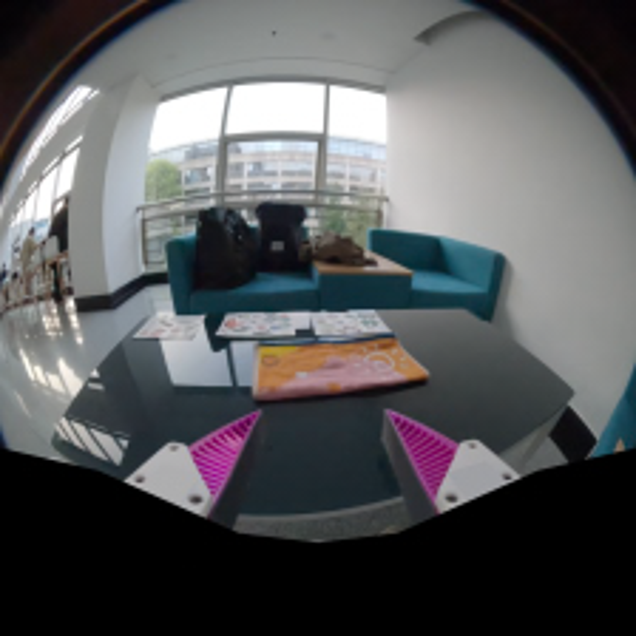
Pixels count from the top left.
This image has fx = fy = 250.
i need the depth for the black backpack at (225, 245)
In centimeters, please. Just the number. 100.5
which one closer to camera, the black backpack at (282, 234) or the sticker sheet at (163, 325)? sticker sheet
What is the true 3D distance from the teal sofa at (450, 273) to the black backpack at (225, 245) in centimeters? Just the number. 150.2
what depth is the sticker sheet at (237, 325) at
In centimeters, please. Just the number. 67.2
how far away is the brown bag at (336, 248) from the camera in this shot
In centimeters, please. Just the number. 114.6
